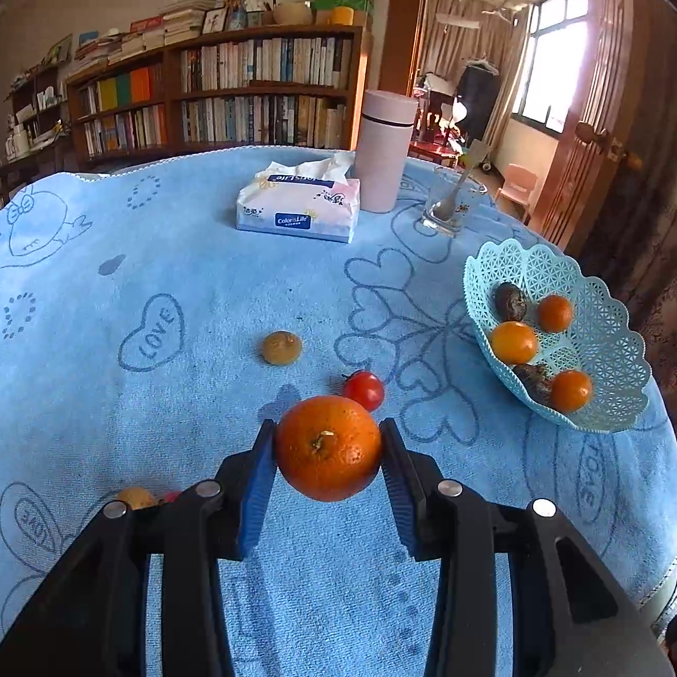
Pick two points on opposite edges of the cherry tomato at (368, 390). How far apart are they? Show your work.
Physical span ≈ 2.8 cm
Edge pixels: (346, 378), (383, 399)
Span in the image = sqrt((383 - 346)^2 + (399 - 378)^2) = 43 px
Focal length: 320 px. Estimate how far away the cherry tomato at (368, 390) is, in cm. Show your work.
Depth = focal length * physical span / span in the image = 320 * 2.8 / 43 = 20.8 cm
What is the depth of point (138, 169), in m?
0.40
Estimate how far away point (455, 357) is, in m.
0.25
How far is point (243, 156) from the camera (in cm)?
42.5
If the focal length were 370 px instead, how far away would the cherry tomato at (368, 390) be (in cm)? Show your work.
Depth = focal length * physical span / span in the image = 370 * 2.8 / 43 = 24.1 cm
